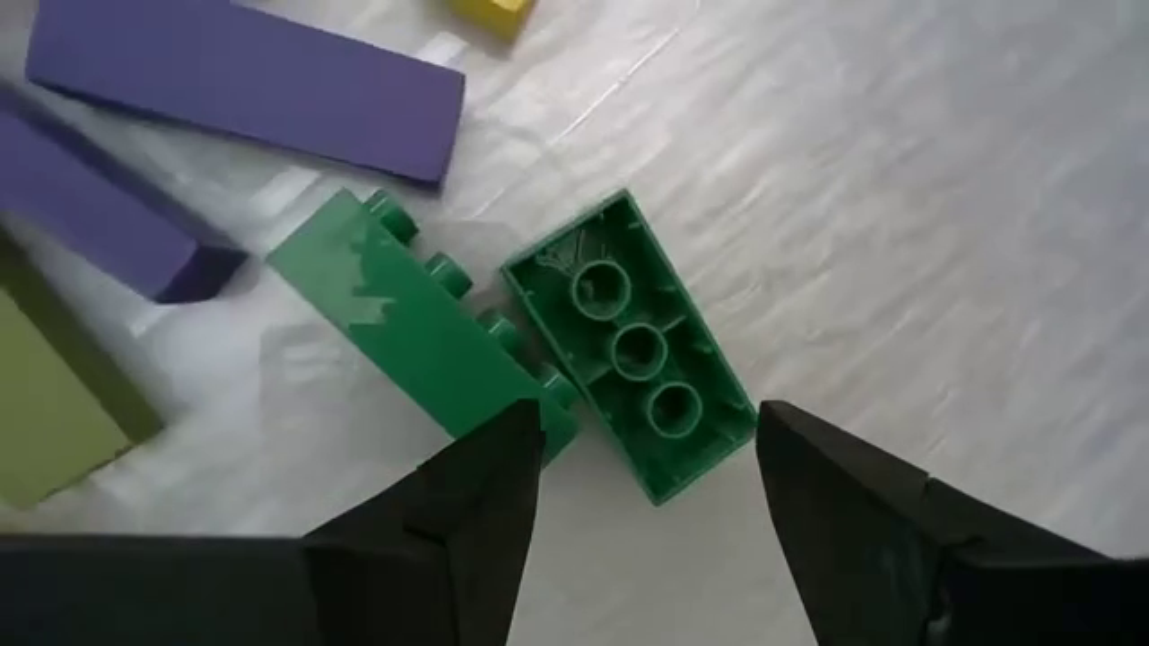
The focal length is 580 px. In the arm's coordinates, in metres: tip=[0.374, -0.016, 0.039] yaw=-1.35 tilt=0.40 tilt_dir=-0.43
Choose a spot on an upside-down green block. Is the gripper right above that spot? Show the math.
Upside-down green block: pixel (629, 350)
Where the gripper would land: (601, 410)
Offset right in the picture ≈ 0.007 m
Offset up in the picture ≈ 0.013 m
Picture right, in the arm's axes = (cos(yaw), sin(yaw)) = (cos(-1.35), sin(-1.35)) = (0.219, -0.976)
Picture up, in the arm's axes = (-sin(yaw), cos(yaw)) = (0.976, 0.219)
Move = offset right × picture right + offset up × picture up = 0.007 × (0.219, -0.976) + 0.013 × (0.976, 0.219) = (0.014, -0.004) m
New position = tip + move = (0.374, -0.016) + (0.014, -0.004) = (0.388, -0.020) m
Length of the move = √(0.014² + (-0.004)²) = 0.015 m
Lined up (within 0.02 m)? 0.015 < 0.02, so yes
